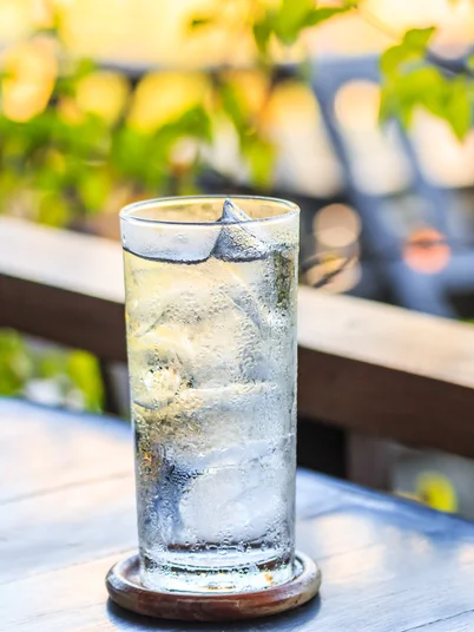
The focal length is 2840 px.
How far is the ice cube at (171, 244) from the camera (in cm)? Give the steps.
Endpoints: (121, 240), (215, 243)
Actual size ≈ 3.5 cm
Size in pixels = sqrt((215 - 121)^2 + (243 - 240)^2) = 94 px
Depth = focal length * actual size / size in pixels = 2840 * 3.5 / 94 = 105.7 cm
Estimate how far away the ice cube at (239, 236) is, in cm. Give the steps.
Endpoints: (228, 198), (228, 261)
Actual size ≈ 2.3 cm
Size in pixels = 261 - 198 = 63 px
Depth = focal length * actual size / size in pixels = 2840 * 2.3 / 63 = 103.7 cm
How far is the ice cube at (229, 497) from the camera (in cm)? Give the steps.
Endpoints: (179, 500), (294, 500)
Actual size ≈ 4.3 cm
Size in pixels = 294 - 179 = 115 px
Depth = focal length * actual size / size in pixels = 2840 * 4.3 / 115 = 106.2 cm
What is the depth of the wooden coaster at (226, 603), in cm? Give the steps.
Endpoints: (105, 585), (321, 583)
Actual size ≈ 8.1 cm
Size in pixels = sqrt((321 - 105)^2 + (585 - 583)^2) = 216 px
Depth = focal length * actual size / size in pixels = 2840 * 8.1 / 216 = 106.5 cm
